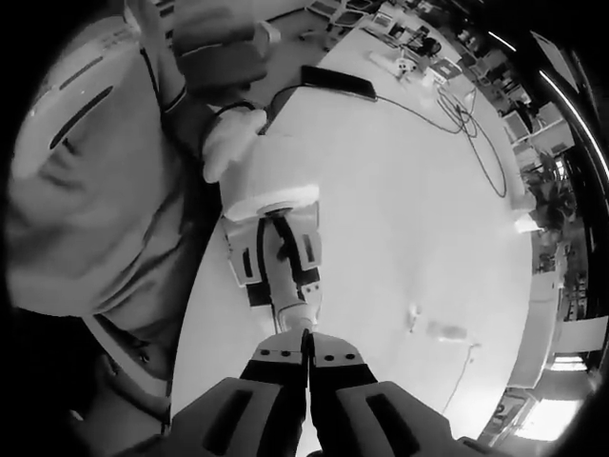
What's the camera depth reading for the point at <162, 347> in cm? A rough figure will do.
22 centimetres

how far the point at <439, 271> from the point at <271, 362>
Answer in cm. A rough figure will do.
34 centimetres

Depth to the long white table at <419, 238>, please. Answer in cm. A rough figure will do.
30 centimetres

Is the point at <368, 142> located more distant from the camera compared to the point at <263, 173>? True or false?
True

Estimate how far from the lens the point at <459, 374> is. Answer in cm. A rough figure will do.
29 centimetres

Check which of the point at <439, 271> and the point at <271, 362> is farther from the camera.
The point at <439, 271>

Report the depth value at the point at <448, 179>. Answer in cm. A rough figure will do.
37 centimetres

